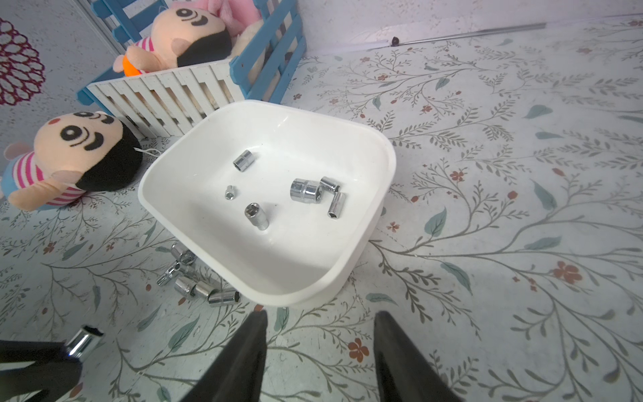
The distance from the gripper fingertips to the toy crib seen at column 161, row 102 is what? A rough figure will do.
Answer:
42 cm, roughly.
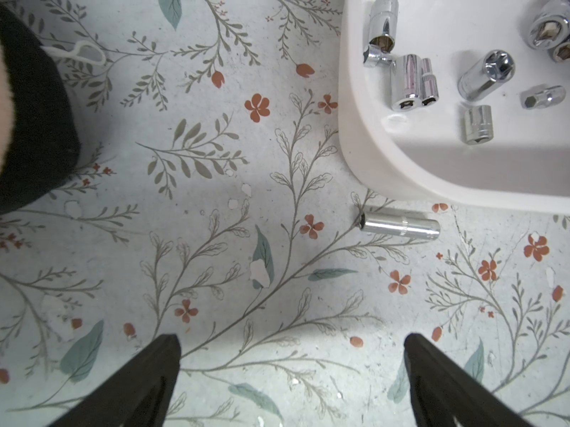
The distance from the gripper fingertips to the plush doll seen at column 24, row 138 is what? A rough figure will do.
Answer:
13 cm, roughly.
